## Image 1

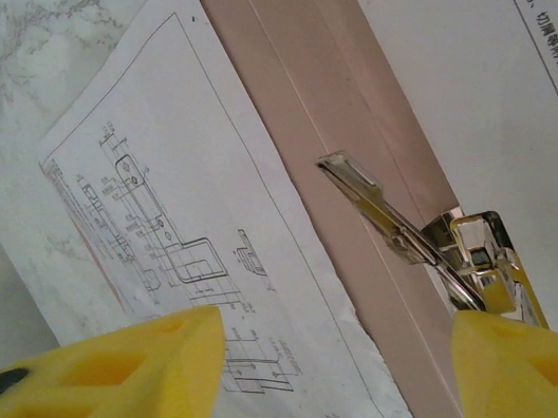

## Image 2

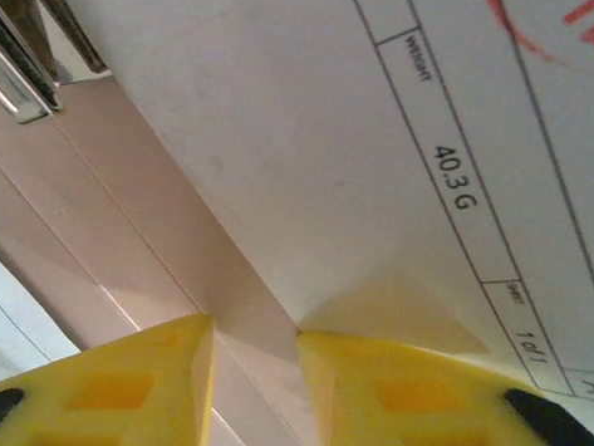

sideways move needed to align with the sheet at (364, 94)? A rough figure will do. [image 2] 10 mm to the right
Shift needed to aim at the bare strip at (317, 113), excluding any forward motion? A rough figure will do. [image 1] 7 mm to the left and 34 mm up
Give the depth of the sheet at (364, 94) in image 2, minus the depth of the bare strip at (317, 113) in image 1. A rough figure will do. -72 mm
